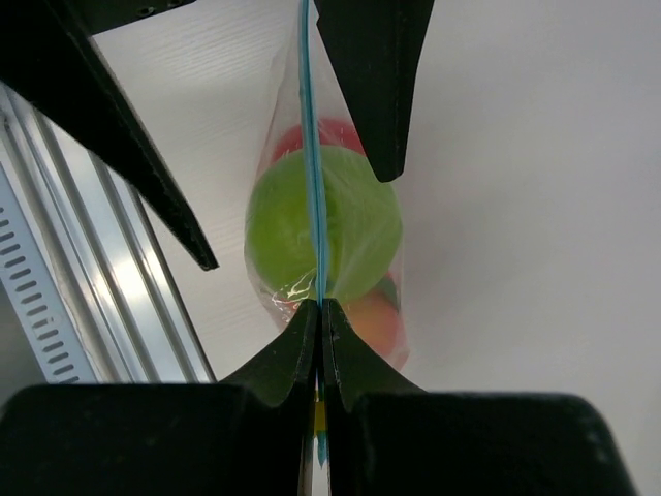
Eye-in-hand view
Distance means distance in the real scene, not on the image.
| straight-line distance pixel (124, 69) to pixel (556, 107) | 14.3 inches. |
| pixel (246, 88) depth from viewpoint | 13.2 inches. |
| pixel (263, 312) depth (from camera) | 13.5 inches. |
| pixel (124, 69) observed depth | 13.0 inches. |
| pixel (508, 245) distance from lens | 13.6 inches. |
